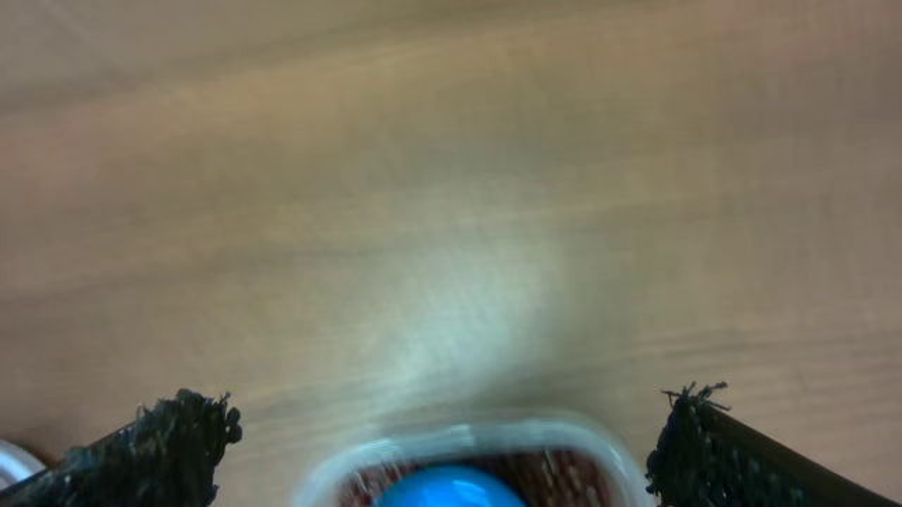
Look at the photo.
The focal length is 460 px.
distance from camera to the small blue scoop: 7.5 inches
left-right and up-down from the gripper axis to the small blue scoop: Left 0.0 inches, down 3.8 inches
